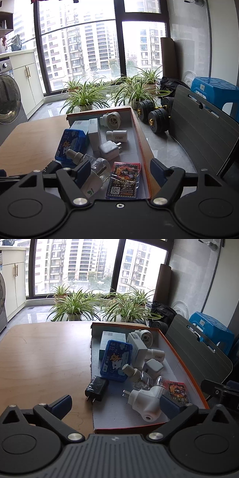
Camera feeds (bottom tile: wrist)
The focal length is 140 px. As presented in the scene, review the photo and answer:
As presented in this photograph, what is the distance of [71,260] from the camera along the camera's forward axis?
1404 mm

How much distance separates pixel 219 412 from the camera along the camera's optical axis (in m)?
0.07

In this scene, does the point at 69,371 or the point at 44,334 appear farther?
the point at 44,334

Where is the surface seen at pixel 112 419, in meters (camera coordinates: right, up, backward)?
(-0.012, -0.110, -0.231)

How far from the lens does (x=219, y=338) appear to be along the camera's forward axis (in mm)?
673

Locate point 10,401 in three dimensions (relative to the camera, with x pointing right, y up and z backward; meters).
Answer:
(-0.225, -0.086, -0.207)

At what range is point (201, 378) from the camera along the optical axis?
0.69 meters

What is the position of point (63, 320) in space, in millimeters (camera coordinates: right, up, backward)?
(-531, 371, -1210)

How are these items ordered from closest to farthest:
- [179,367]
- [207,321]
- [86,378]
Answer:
[86,378], [179,367], [207,321]

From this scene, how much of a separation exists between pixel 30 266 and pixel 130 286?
143.3cm

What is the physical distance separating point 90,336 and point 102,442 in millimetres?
412

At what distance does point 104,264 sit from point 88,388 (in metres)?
1.86

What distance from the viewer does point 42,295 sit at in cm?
157.4

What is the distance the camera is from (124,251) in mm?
1445

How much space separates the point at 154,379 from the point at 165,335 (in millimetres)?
777

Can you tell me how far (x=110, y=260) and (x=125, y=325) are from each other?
5.379 ft

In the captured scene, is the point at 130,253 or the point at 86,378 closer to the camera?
the point at 86,378

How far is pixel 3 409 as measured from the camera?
0.19m

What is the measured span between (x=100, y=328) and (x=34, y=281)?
1.84 meters

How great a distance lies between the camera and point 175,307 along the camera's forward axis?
1567 mm

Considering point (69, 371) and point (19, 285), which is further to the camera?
point (19, 285)

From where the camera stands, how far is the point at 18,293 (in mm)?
1219

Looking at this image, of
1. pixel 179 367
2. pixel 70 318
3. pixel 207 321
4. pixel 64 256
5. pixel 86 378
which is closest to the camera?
pixel 86 378
